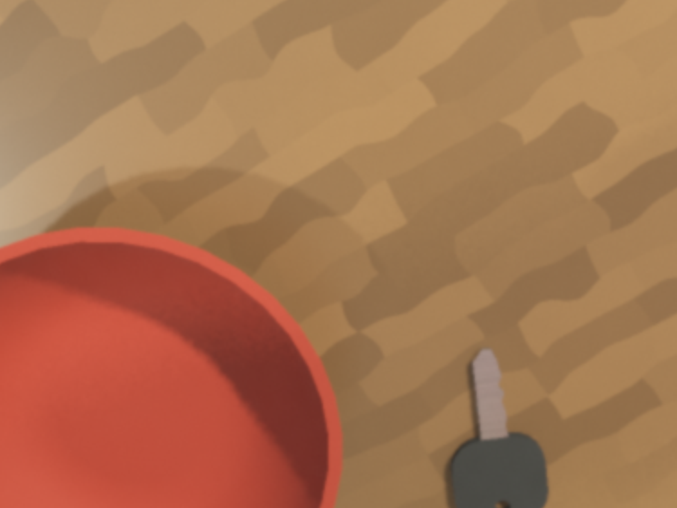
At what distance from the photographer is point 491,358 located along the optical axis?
24.4cm

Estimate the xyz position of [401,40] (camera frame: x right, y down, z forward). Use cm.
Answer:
(1.5, -4.9, 22.7)

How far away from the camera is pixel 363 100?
9.06 inches

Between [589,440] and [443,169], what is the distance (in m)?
0.081

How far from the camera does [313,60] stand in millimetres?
228

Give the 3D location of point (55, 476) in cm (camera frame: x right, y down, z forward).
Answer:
(-7.1, 5.6, 25.0)

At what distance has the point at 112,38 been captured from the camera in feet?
0.745

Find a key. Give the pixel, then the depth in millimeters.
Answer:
[497,460], 250 millimeters

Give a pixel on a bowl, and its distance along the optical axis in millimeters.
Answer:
[109,440], 248 millimeters

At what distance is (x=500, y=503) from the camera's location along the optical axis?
257 millimetres

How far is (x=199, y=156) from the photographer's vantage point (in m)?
0.234

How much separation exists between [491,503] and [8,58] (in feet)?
0.530

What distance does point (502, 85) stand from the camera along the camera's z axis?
22.9cm

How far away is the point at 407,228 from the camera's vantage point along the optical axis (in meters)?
0.238
